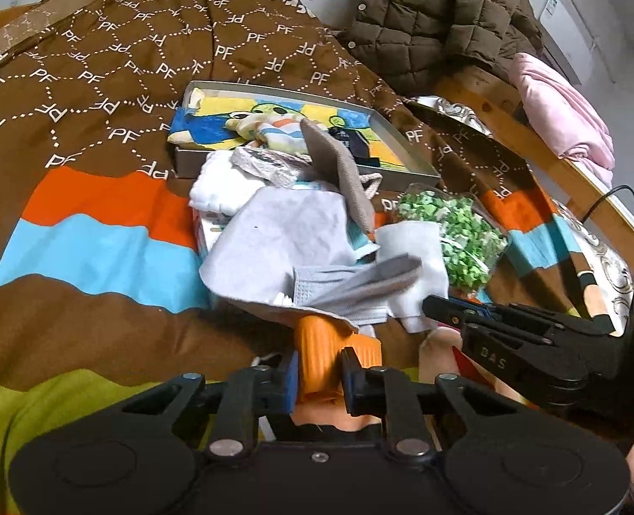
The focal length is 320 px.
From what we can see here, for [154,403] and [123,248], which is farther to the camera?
[123,248]

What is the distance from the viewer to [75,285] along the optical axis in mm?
159

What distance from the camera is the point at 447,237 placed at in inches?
12.77

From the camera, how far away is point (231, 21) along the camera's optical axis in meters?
0.482

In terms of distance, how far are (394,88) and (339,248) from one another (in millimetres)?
734

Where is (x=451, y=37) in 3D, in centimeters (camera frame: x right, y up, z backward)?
(32.9, 55.8, -60.4)

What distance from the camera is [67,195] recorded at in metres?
0.198

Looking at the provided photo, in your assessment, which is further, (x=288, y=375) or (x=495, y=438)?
(x=288, y=375)

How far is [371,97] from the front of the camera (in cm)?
66.1

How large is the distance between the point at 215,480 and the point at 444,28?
38.94 inches

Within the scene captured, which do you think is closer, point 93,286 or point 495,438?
point 495,438

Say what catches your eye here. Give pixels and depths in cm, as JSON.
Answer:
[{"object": "pink blanket", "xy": [564, 113], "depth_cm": 46.4}, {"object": "ribbed orange cloth", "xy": [317, 339], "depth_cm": 14.3}, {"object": "quilted olive jacket", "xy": [436, 33], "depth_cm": 67.5}, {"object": "patterned quilt", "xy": [82, 250], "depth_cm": 17.8}]

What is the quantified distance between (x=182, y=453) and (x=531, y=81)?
2.561 feet

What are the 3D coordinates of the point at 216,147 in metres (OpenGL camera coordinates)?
(-0.128, 0.143, -0.377)

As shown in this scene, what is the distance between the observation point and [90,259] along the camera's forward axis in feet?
0.583

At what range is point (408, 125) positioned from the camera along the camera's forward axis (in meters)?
0.546

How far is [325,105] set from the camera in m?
0.579

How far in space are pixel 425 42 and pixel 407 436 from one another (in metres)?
0.926
